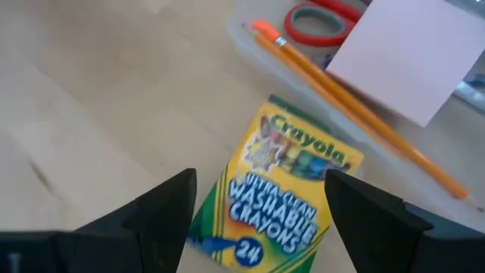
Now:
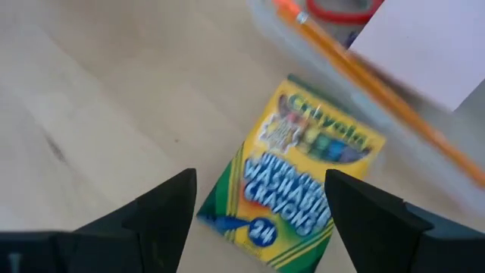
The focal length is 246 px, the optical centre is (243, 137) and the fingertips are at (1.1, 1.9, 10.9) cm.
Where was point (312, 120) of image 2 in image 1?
[293, 140]
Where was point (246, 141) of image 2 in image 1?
[230, 162]
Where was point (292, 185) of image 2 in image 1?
[275, 204]
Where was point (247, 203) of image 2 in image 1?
[233, 224]
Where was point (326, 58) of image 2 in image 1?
[304, 79]
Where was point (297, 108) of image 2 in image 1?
[278, 129]
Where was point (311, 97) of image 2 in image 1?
[291, 117]
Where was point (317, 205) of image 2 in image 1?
[301, 222]
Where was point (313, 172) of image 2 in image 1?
[296, 190]
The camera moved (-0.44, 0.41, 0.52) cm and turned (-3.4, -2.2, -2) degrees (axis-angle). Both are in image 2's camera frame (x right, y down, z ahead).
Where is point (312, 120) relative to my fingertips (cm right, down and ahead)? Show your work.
Same point in image 1: (293, 140)
Lens distortion: small
Without the rotation = (293, 140) rotated by (3.4, 2.2, 2) degrees = (303, 127)
Parallax in x = 303 - 312 = -9 px, too small to triangulate
Estimated depth: about 15.4 cm
Right of the camera = (x - centre x) * depth / focal length = (312 - 243) * 15.4 / 246 = 4.3 cm
Down from the camera = (y - centre y) * depth / focal length = (120 - 137) * 15.4 / 246 = -1.1 cm
From the fingertips = (right, down, depth) - fingertips = (4.3, -1.1, 15.4) - (1.1, 1.9, 10.9) = (3.2, -3.0, 4.5) cm
If I closed now, would that point be between the fingertips? no
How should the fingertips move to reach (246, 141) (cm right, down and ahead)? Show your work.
Same point in image 1: (230, 162)
Lens distortion: small
Without the rotation = (230, 162) rotated by (3.4, 2.2, 2) degrees = (239, 147)
Parallax in x = 239 - 246 = -7 px, too small to triangulate
Estimated depth: about 15.1 cm
Right of the camera = (x - centre x) * depth / focal length = (246 - 243) * 15.1 / 246 = 0.2 cm
Down from the camera = (y - centre y) * depth / focal length = (141 - 137) * 15.1 / 246 = 0.2 cm
From the fingertips = (right, down, depth) - fingertips = (0.2, 0.2, 15.1) - (1.1, 1.9, 10.9) = (-0.9, -1.7, 4.2) cm
If I closed now, would that point be between the fingertips? no
